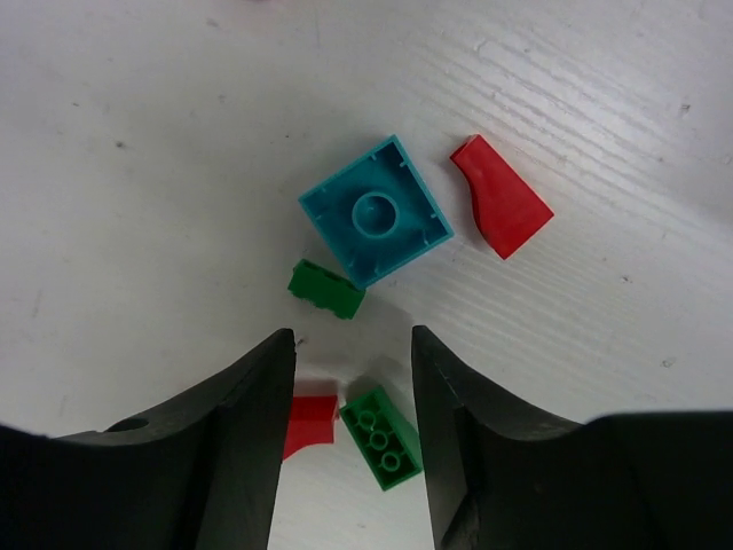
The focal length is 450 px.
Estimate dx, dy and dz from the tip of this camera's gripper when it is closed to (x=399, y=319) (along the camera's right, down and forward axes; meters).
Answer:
(0.016, -0.005, 0.007)

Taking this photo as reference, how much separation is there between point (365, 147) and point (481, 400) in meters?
0.087

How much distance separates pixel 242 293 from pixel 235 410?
78 mm

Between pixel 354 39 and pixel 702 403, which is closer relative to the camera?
pixel 354 39

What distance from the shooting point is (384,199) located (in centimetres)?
12.6

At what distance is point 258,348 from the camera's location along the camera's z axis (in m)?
0.122

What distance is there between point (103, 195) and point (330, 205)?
82mm

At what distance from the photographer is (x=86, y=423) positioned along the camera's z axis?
0.178 m

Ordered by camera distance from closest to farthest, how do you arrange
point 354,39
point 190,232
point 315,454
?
point 354,39 < point 190,232 < point 315,454

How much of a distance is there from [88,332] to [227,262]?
0.062 metres

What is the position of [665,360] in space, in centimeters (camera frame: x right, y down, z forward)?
(10.2, 2.8, 15.4)

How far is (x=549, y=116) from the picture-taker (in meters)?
0.134

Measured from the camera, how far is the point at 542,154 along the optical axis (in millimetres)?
137

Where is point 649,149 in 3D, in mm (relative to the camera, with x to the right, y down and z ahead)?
(85, -39, 135)

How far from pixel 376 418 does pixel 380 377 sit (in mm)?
15

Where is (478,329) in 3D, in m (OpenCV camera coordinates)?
(0.037, 0.018, 0.155)

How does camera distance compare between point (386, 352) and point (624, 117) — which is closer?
point (624, 117)

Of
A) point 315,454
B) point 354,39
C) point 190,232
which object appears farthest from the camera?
point 315,454

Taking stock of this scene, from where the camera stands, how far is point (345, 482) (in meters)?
0.178

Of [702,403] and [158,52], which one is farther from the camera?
[702,403]

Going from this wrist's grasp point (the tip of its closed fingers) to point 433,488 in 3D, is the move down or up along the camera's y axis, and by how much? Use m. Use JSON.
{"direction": "down", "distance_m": 0.030}

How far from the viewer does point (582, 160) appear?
13.7 centimetres

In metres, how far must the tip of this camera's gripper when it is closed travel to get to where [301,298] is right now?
0.023

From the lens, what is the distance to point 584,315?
151 mm

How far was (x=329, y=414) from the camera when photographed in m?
0.156

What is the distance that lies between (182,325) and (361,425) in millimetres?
73

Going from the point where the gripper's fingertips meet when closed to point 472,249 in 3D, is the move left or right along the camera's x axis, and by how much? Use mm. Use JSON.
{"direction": "right", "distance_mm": 39}
